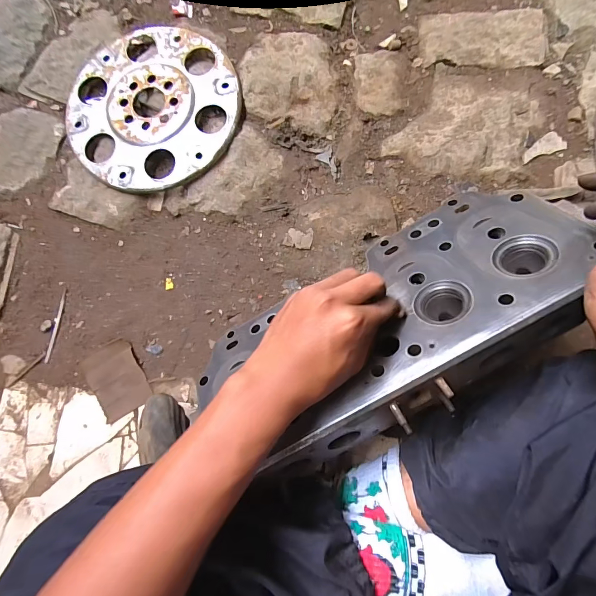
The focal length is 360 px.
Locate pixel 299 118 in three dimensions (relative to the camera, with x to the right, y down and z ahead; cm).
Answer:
(0.2, -26.2, 52.4)

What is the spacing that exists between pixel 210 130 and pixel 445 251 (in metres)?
0.377

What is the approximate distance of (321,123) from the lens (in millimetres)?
521

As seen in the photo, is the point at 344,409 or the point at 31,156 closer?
the point at 344,409

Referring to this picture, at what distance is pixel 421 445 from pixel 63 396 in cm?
48.1

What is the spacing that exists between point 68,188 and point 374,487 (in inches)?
22.91

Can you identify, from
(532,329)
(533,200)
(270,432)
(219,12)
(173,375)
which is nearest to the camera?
(270,432)

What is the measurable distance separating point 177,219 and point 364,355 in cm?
36.5

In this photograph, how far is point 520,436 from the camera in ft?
1.027

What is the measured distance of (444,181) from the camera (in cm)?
51.2

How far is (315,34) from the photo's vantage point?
0.547m

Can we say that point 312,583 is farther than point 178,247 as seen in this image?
No

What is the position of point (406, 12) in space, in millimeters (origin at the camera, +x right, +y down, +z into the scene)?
(168, -445, 557)

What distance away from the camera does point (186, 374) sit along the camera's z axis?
497 mm

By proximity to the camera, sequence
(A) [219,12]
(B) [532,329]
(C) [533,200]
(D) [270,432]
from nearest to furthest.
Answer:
(D) [270,432] < (B) [532,329] < (C) [533,200] < (A) [219,12]

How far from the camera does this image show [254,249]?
20.19 inches

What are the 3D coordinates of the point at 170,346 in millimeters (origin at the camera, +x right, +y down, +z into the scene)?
(-180, 68, 505)

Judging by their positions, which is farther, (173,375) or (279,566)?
(173,375)

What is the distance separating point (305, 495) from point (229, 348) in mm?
176

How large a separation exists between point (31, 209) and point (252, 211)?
338 mm

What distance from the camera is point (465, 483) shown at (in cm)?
32.5

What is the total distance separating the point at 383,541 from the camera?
1.178 ft

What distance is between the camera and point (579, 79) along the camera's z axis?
1.689 feet
